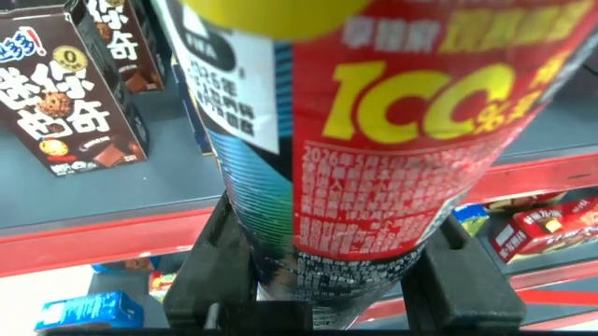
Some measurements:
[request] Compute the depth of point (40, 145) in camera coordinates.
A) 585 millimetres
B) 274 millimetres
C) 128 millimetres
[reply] B
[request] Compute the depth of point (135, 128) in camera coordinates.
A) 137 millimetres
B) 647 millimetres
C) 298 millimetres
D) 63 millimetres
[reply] C
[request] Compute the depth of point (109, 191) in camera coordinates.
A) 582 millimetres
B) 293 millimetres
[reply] B
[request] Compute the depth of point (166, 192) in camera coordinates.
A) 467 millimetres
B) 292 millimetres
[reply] B
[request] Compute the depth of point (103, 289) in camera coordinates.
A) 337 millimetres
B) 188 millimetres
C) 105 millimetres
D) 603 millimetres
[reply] D
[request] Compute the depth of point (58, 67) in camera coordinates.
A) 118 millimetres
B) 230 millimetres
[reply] B
